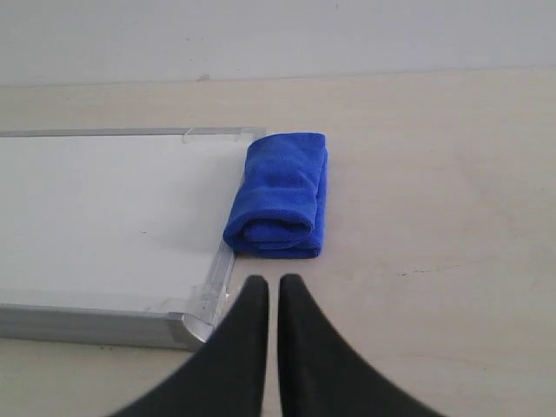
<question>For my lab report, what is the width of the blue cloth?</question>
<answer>Close to 0.078 m.</answer>
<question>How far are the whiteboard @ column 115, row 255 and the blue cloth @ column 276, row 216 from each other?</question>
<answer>Approximately 0.152 m.</answer>
